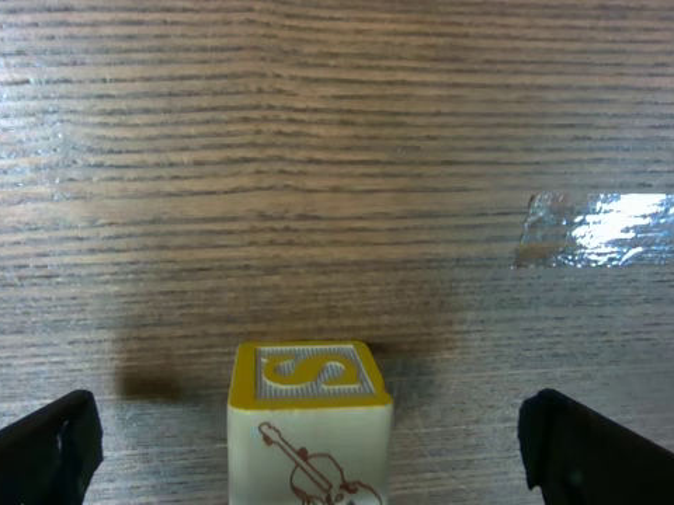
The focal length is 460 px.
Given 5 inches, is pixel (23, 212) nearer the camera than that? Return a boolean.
True
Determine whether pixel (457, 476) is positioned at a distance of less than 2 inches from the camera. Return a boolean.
False
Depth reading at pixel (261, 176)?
3.9 inches.
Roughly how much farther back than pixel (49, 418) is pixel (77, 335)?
0.9 inches.
